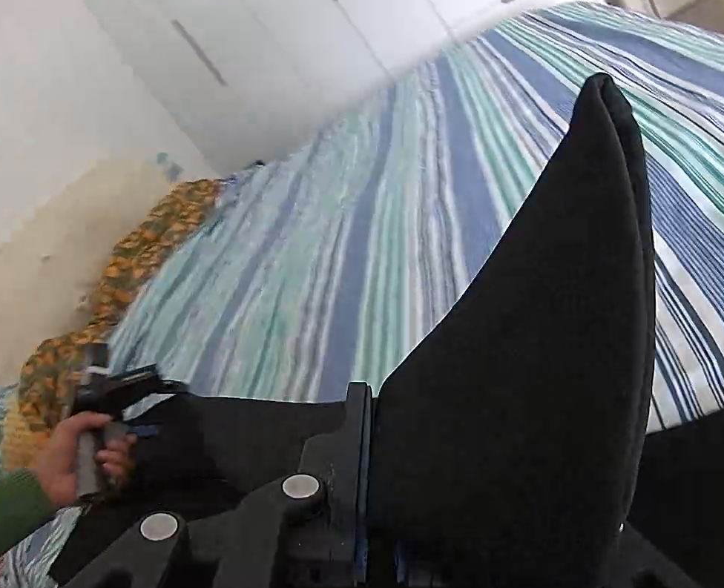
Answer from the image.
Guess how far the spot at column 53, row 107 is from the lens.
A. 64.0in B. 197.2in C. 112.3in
A
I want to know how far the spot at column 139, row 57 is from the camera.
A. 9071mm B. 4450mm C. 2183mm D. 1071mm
C
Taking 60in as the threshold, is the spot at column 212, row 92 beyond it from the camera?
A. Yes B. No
A
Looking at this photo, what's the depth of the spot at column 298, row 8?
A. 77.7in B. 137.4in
A
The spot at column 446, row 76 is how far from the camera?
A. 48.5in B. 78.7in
A
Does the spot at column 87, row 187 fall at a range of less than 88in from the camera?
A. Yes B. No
A
